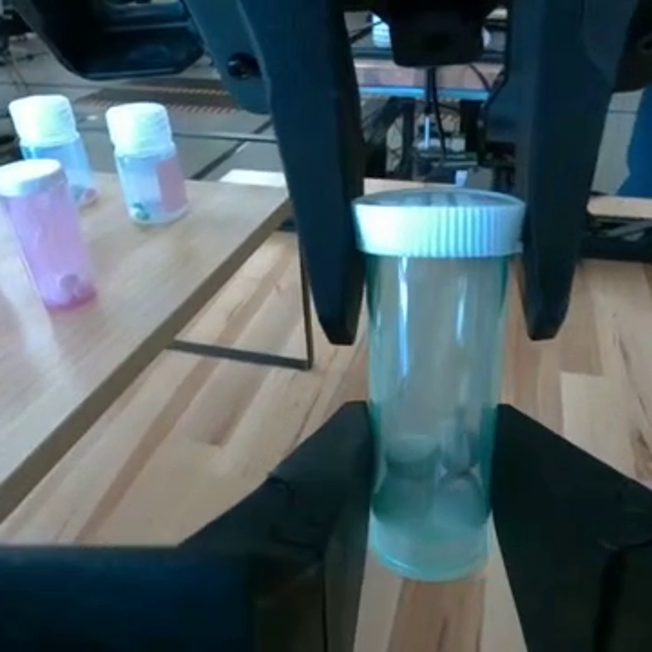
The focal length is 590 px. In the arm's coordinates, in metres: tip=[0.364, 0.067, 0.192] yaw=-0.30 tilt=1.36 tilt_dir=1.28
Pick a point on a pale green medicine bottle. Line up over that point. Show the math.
Pale green medicine bottle: at (433, 417)
Where the gripper would land: (438, 433)
Error right in the image: about -0.002 m
Error up in the image: about -0.012 m (measured parallel to the ground, though from here the point appears above the landing spot)
Image right, in the arm's axes = (cos(yaw), sin(yaw)) = (cos(-0.30), sin(-0.30)) = (0.955, -0.296)
Image up, in the arm's axes = (-sin(yaw), cos(yaw)) = (0.296, 0.955)
Move = error right * image right + error up * image up = -0.002 * (0.955, -0.296) + (-0.012) * (0.296, 0.955) = (-0.005, -0.011) m
Goal = tip + move = (0.364, 0.067) + (-0.005, -0.011) = (0.359, 0.056) m
Length of the move = sqrt((-0.005)^2 + (-0.011)^2) = 0.012 m
Lined up to begin with (within 0.02 m)? 0.012 < 0.02, so yes
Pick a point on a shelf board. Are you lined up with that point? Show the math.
Shelf board: at (73, 345)
Where the gripper would land: (438, 433)
Error right in the image: about -0.139 m
Error up in the image: about 0.116 m
Image right, in the arm's axes = (cos(yaw), sin(yaw)) = (cos(-0.30), sin(-0.30)) = (0.955, -0.296)
Image up, in the arm's axes = (-sin(yaw), cos(yaw)) = (0.296, 0.955)
Move = error right * image right + error up * image up = -0.139 * (0.955, -0.296) + 0.116 * (0.296, 0.955) = (-0.098, 0.152) m
Goal = tip + move = (0.364, 0.067) + (-0.098, 0.152) = (0.266, 0.219) m
Length of the move = sqrt((-0.098)^2 + 0.152^2) = 0.181 m
Lined up (within 0.02 m)? 0.181 >= 0.02, so no
